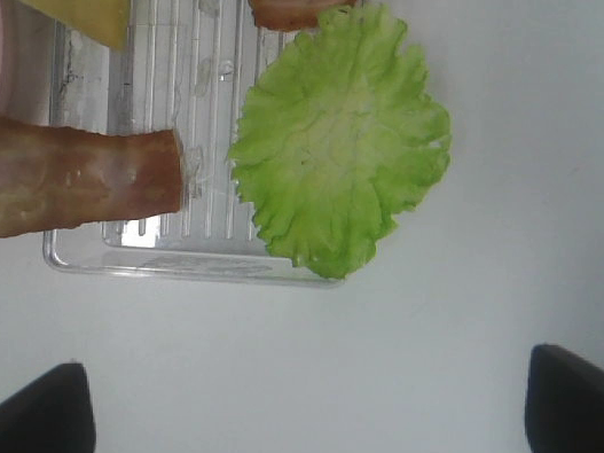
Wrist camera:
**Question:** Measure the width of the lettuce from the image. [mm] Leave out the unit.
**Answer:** 113

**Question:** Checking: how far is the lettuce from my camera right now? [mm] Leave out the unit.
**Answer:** 246

